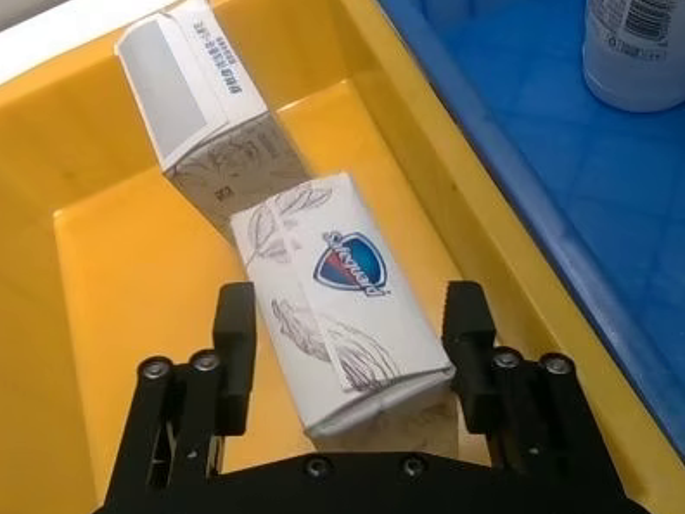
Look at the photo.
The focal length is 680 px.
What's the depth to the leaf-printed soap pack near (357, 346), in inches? 5.8 in
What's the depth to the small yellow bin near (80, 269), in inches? 12.1 in
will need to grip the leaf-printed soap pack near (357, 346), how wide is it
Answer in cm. 3.4 cm
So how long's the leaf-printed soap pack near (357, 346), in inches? 2.3 in
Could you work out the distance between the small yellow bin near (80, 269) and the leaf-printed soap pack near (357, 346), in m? 0.199 m
